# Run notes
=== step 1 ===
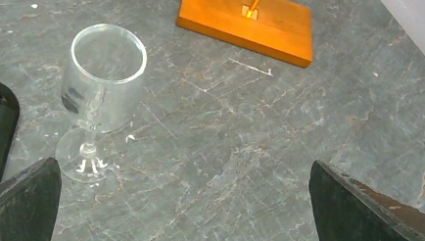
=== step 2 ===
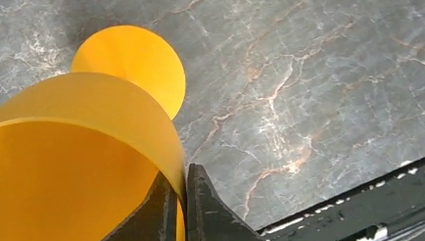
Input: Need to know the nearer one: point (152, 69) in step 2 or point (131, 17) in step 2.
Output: point (152, 69) in step 2
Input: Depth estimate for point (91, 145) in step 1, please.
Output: 472 mm
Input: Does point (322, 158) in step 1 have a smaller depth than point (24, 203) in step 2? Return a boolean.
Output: false
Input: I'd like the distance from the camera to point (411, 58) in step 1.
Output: 772 mm
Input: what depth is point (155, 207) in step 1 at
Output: 461 mm
